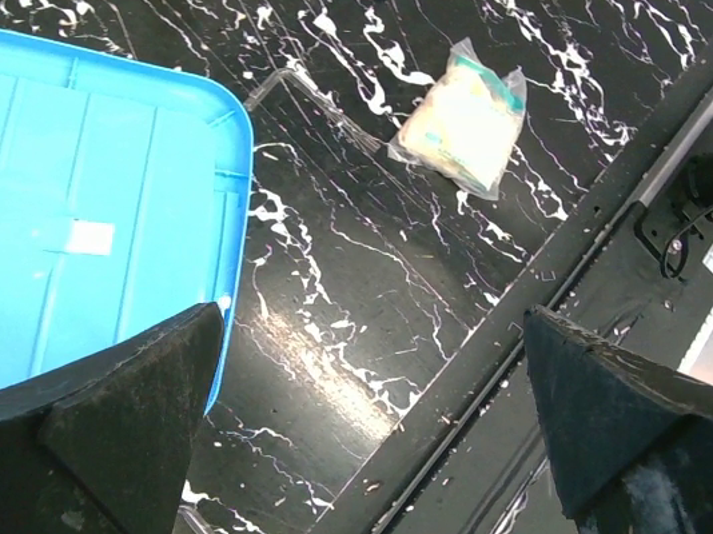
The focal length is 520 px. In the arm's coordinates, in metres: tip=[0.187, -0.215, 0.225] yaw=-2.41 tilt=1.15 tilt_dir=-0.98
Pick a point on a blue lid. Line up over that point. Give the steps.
Blue lid: at (66, 218)
Going straight down, the gripper lands at: (270, 357)
Gap right in the picture ≈ -0.131 m
Gap up in the picture ≈ 0.079 m
Picture right, in the arm's axes = (cos(yaw), sin(yaw)) = (cos(-2.41), sin(-2.41)) = (-0.744, -0.668)
Picture up, in the arm's axes = (-sin(yaw), cos(yaw)) = (0.668, -0.744)
Move = gap right × picture right + gap up × picture up = -0.131 × (-0.744, -0.668) + 0.079 × (0.668, -0.744) = (0.150, 0.029) m
Target = tip + move = (0.187, -0.215) + (0.150, 0.029) = (0.337, -0.186) m
Distance to move = √(0.150² + 0.029²) = 0.153 m
Lined up to begin with (within 0.02 m)? 0.153 ≥ 0.02, so no
